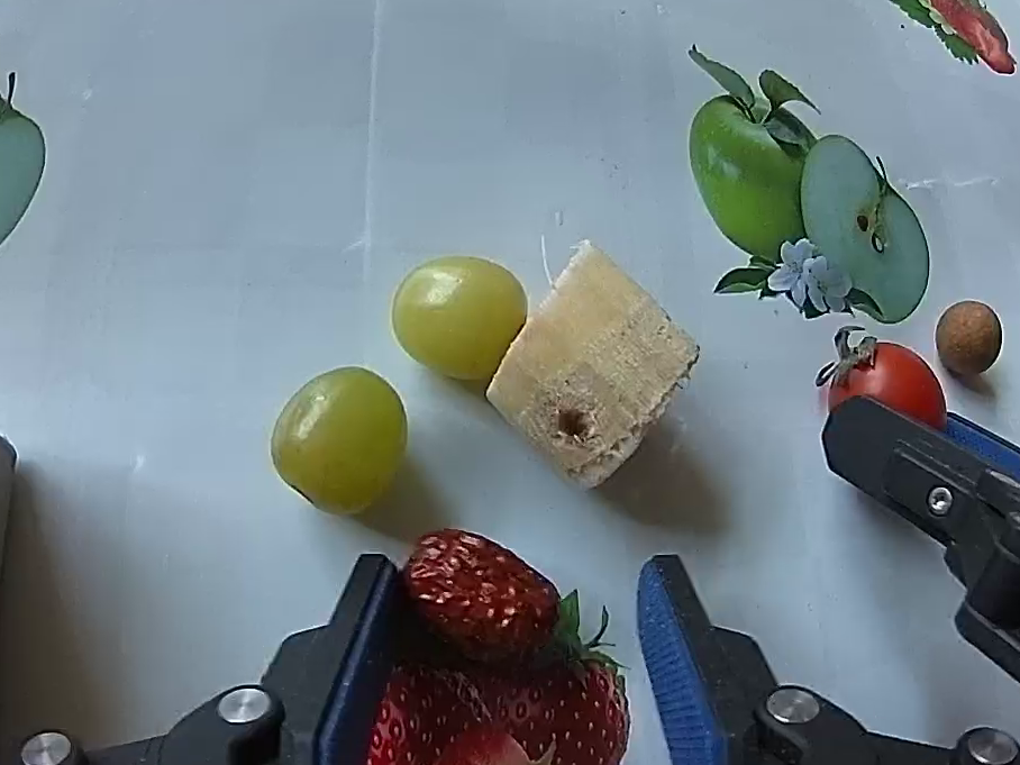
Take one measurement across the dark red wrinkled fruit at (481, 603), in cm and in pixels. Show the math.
True size ≈ 2.0 cm
Edges: (450, 644), (518, 556)
Apparent size = √((518 - 450)² + (644 - 556)²) = 111 px
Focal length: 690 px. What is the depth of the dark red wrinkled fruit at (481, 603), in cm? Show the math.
Depth = focal length · true size / apparent size = 690 · 2.0 / 111 = 12.4 cm
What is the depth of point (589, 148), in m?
0.164
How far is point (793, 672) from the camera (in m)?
0.138
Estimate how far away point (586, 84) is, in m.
0.167
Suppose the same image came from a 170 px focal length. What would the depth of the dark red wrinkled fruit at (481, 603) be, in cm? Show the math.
Depth = focal length · true size / apparent size = 170 · 2.0 / 111 = 3.1 cm
